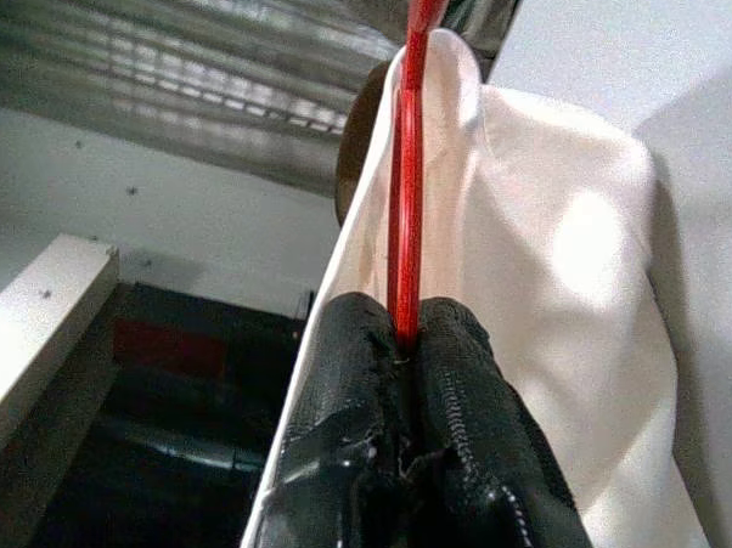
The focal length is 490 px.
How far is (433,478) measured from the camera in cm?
6.0

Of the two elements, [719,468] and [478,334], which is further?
[719,468]

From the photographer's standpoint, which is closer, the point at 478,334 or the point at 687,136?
the point at 478,334

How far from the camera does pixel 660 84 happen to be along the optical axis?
0.250 meters

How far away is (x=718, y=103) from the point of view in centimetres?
21.4

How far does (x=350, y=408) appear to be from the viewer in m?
0.061

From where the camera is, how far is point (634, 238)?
22.2 cm

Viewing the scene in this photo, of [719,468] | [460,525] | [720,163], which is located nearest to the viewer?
[460,525]

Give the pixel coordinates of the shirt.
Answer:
(540, 261)

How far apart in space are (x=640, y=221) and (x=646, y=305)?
0.042 m

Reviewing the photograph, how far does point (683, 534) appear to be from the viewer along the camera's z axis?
0.587ft

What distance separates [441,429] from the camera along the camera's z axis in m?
0.062

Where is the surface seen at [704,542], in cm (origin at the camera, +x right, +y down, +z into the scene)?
(11.8, 9.3, 17.4)

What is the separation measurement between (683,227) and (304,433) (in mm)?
213

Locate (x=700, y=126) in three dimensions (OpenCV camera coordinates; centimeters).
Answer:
(14.8, -6.5, 21.9)

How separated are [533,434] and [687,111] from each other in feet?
0.754

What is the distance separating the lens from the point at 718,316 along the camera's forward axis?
0.188m

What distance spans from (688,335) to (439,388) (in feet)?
0.574
